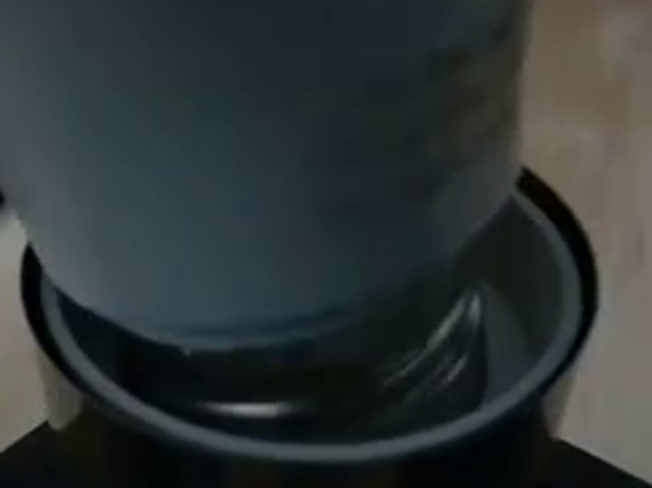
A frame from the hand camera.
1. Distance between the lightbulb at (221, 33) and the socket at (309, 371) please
2.6 centimetres
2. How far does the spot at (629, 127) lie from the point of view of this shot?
24.2 centimetres
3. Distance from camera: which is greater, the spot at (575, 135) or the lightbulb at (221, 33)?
The spot at (575, 135)
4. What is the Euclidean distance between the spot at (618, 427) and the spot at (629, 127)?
10.9 centimetres
